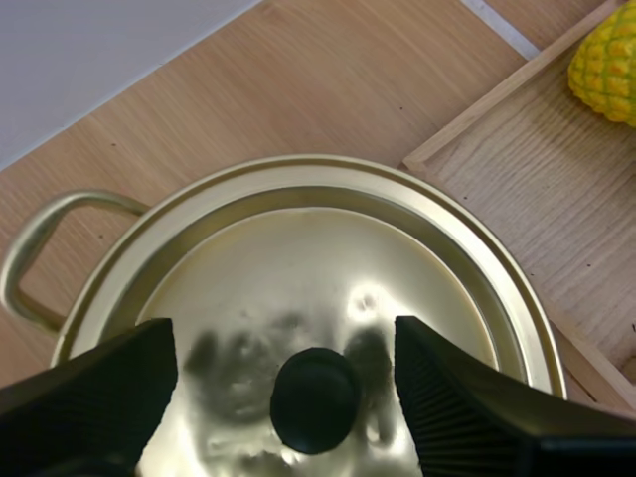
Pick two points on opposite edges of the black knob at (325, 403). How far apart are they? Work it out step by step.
Physical size ~ 2.4 cm
Endpoints: (274, 390), (357, 412)
Apparent size = sqrt((357 - 274)**2 + (412 - 390)**2) = 86 px
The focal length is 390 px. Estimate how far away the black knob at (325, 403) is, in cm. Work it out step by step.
Distance from the camera = focal length * physical size / apparent size = 390 * 2.4 / 86 = 10.9 cm
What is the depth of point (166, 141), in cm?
22.8
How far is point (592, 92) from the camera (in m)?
0.205
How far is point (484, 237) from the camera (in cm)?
14.3
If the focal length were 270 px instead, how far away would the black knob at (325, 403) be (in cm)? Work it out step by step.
Distance from the camera = focal length * physical size / apparent size = 270 * 2.4 / 86 = 7.5 cm
